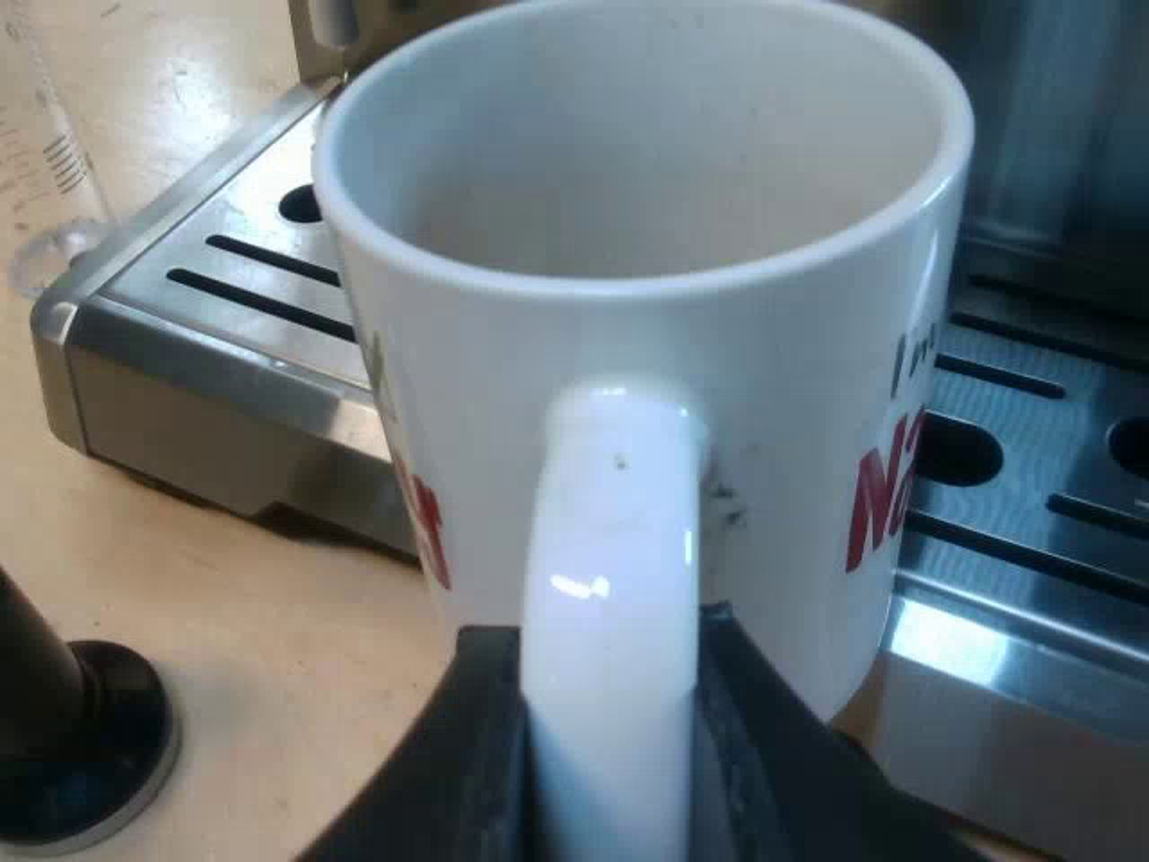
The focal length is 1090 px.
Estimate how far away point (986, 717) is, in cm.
20.7
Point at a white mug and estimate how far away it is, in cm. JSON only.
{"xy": [643, 234], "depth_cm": 18.9}
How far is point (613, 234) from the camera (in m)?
0.189
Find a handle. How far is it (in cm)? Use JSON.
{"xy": [613, 561], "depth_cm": 9.9}
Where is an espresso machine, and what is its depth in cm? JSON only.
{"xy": [198, 351], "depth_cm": 27.0}
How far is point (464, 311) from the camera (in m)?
0.121
